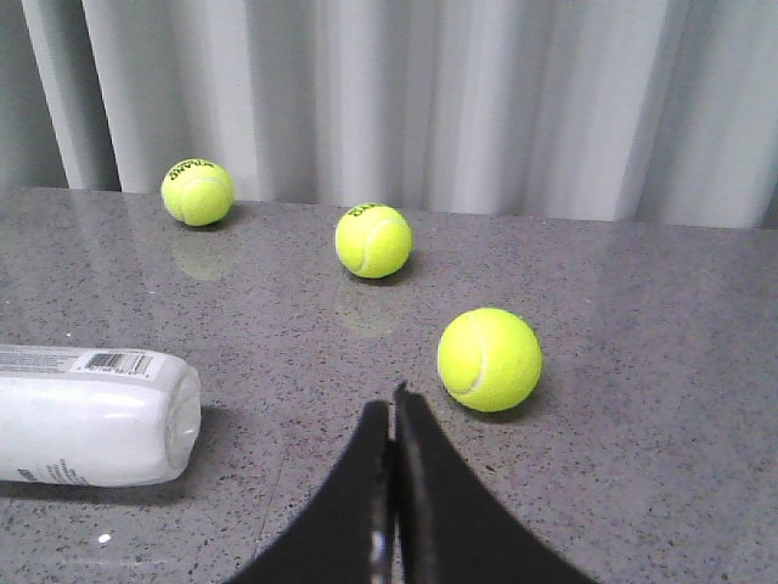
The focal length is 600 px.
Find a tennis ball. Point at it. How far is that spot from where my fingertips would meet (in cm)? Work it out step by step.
Where the fingertips would meet: pixel (400, 442), depth ≈ 11.7 cm
Tennis ball: pixel (490, 358), depth ≈ 36.6 cm
Ahead = object depth - fingertip depth = 36.6 - 11.7 = 24.9 cm
Right of the fingertips ≈ 6.1 cm
Down from the fingertips ≈ 1.7 cm
Total distance = √(ahead² + right² + down²) = √(24.9² + 6.1² + 1.7²) = 25.7 cm
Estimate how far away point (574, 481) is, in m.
0.351
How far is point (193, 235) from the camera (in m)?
0.601
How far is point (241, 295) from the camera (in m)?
0.510
